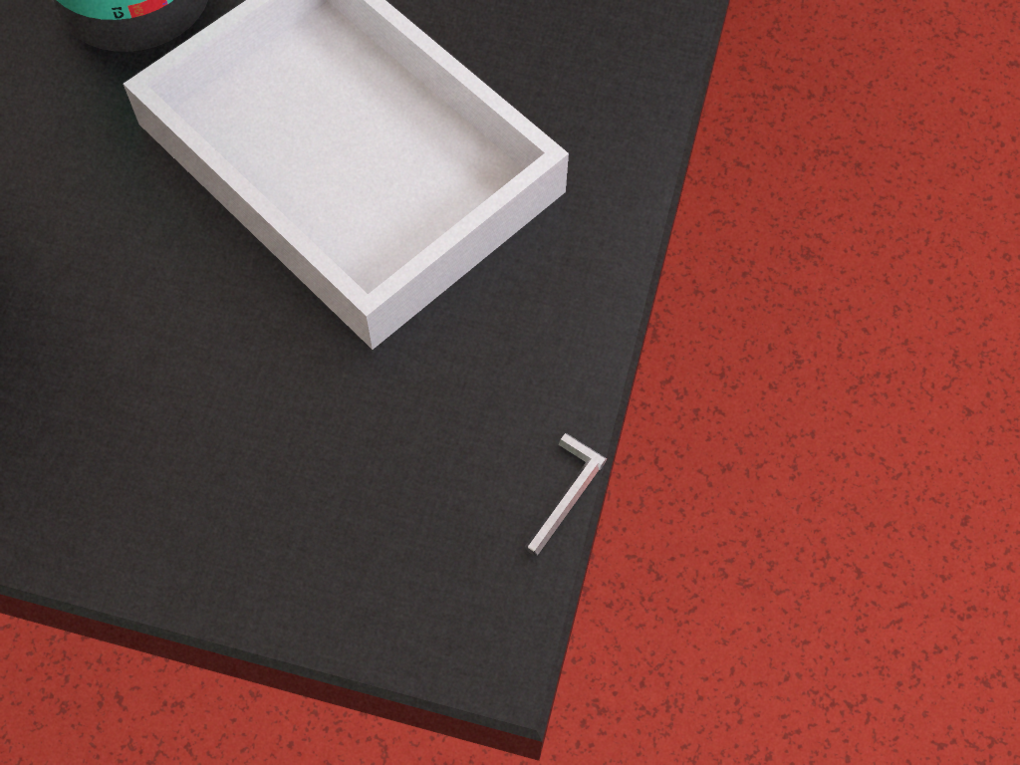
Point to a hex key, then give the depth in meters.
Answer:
(569, 494), 0.354 meters

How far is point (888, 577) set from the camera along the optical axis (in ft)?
3.513

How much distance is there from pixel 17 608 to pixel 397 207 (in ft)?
0.511

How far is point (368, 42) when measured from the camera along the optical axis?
42.2cm

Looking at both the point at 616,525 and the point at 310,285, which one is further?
the point at 616,525

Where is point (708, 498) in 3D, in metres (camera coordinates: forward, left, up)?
(1.100, -0.166, -0.097)

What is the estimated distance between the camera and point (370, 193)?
0.397 m

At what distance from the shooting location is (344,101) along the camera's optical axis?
412 millimetres

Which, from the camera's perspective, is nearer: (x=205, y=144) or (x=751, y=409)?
(x=205, y=144)

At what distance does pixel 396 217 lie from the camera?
393 millimetres

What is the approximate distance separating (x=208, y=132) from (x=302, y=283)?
61 millimetres

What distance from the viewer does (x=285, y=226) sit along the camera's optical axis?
0.372 meters

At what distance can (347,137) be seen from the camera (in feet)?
1.331

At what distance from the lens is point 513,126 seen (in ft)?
1.272

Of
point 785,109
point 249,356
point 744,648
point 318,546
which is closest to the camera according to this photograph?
point 318,546

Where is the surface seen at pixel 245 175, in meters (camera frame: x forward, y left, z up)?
(0.399, 0.080, 0.063)

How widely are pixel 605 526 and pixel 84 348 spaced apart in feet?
2.462
